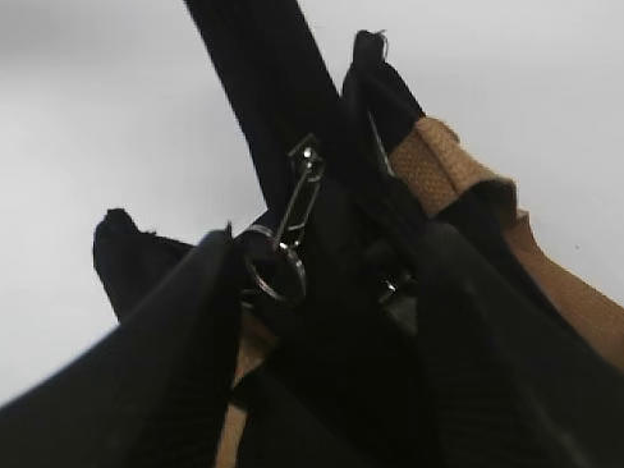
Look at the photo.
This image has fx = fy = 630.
With respect to the gripper tips, the lateral displacement of the bag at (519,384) is 20 mm to the right.
